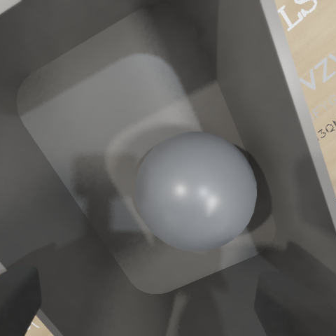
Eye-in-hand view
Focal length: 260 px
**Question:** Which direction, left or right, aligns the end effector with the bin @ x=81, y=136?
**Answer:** Left.

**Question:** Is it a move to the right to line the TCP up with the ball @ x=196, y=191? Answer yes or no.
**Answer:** Yes.

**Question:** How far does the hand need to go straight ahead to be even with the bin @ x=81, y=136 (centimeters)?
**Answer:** 7.1 centimeters.

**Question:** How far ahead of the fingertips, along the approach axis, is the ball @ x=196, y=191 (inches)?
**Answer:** 0.7 inches.

